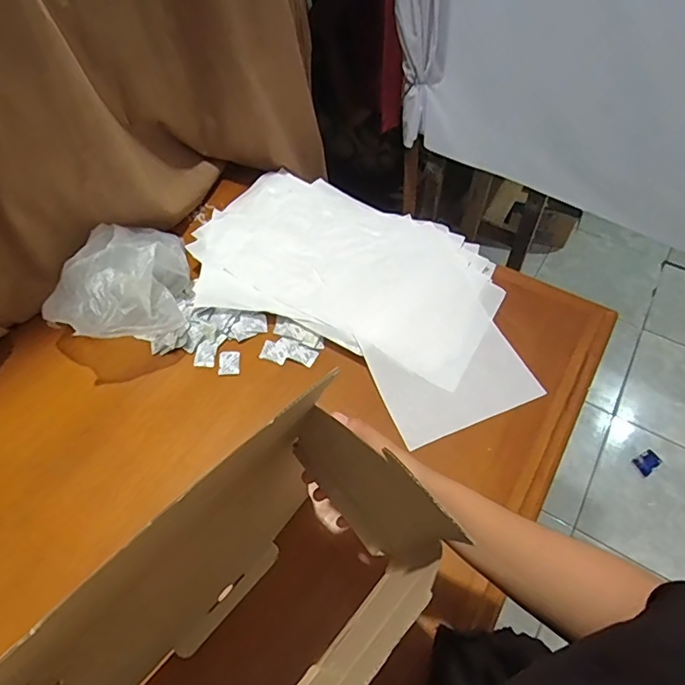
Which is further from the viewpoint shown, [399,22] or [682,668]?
[399,22]

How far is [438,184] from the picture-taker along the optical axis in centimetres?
159.1

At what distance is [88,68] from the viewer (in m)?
0.678

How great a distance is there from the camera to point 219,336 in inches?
29.01

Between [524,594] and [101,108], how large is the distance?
70.5 cm

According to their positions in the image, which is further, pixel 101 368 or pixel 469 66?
pixel 469 66

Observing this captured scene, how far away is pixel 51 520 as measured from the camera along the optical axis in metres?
0.578

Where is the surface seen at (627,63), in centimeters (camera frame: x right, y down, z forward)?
(38.2, -37.5, 67.2)

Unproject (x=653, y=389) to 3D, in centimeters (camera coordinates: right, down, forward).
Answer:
(92.5, 14.0, 148.9)

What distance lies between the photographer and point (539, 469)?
2.023 ft

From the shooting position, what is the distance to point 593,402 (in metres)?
1.500

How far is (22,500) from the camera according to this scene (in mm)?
596

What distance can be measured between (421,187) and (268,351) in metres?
1.122

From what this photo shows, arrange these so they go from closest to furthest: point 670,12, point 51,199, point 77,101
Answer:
point 670,12 → point 77,101 → point 51,199

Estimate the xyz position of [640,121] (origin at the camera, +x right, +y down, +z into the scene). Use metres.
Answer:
(0.421, -0.313, 0.707)

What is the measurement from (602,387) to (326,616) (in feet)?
4.203

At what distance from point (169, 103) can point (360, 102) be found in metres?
1.054

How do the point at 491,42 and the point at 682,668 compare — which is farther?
the point at 491,42

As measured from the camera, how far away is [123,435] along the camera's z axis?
63.9cm

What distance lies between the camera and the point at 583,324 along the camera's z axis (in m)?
0.747

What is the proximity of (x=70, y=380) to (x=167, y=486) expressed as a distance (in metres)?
0.233

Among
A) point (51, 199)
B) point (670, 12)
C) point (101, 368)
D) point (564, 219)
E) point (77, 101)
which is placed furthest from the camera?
point (564, 219)

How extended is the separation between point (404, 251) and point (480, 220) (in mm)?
877
